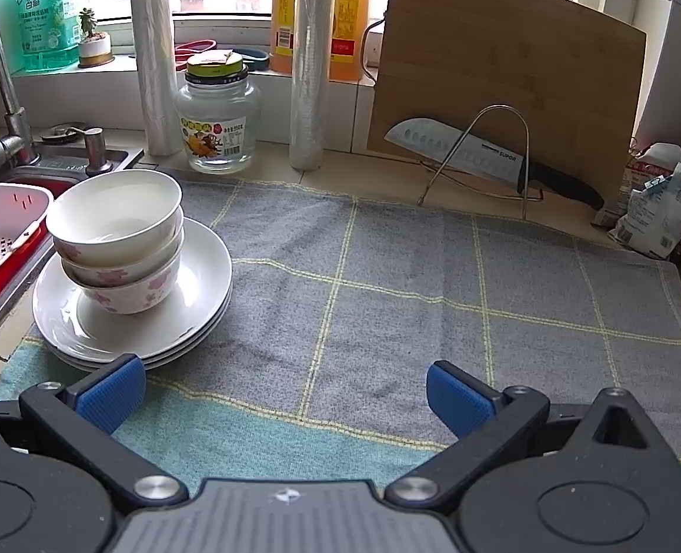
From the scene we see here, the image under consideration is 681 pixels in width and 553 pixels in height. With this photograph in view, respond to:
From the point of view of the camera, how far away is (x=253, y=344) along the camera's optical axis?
353 mm

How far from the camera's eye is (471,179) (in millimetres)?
563

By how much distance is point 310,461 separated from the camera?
0.292 m

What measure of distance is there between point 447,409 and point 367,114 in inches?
20.95

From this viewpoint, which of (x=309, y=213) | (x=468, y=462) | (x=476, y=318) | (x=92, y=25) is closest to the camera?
(x=468, y=462)

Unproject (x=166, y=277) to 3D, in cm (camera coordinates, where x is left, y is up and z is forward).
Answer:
(13.5, -0.2, 32.3)

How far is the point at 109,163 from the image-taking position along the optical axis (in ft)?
1.800

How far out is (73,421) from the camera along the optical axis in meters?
0.067

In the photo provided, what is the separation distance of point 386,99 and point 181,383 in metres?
0.388

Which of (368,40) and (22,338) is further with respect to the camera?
(368,40)

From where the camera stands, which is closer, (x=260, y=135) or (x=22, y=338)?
(x=22, y=338)

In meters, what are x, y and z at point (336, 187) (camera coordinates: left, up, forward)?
(0.004, 0.114, 0.553)

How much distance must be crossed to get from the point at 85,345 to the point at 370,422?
235 mm

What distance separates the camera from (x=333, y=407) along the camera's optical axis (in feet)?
1.064

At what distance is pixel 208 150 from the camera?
1.717 ft

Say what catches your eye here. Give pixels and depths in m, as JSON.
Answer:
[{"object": "towel", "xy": [420, 292], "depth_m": 0.427}]

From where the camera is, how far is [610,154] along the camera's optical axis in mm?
481

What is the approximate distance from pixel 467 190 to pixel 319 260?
0.260 metres
